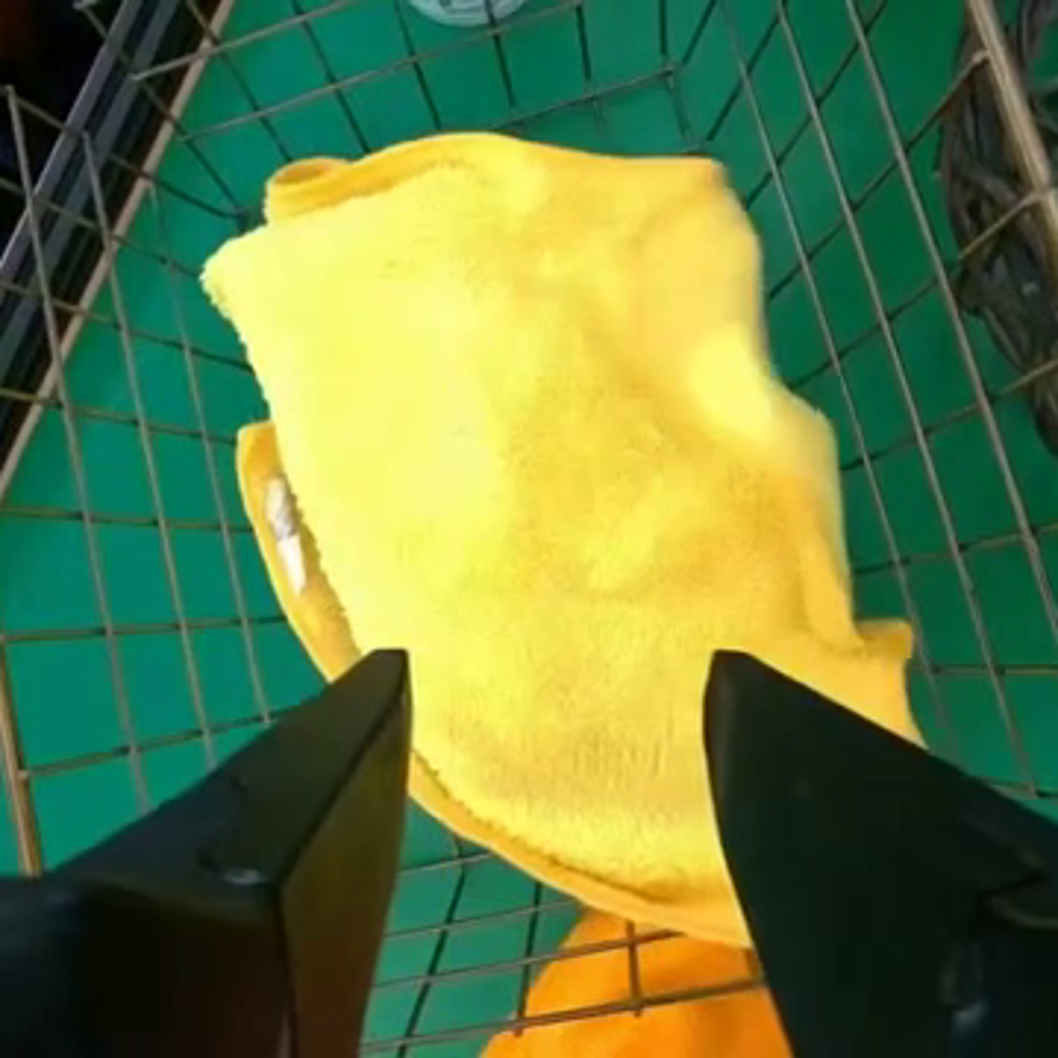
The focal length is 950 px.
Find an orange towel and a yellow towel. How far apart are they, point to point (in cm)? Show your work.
Orange towel: at (580, 983), depth ≈ 27.6 cm
Yellow towel: at (548, 456), depth ≈ 28.8 cm
Gap across the image ≈ 15.4 cm
Depth gap = 28.8 - 27.6 = 1.2 cm
Straight-line distance = √(gap across the image² + depth gap²) = √(15.4² + 1.2²) = 15.4 cm
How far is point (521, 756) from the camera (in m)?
0.268
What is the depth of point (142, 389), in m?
0.336
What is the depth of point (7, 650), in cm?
33.7
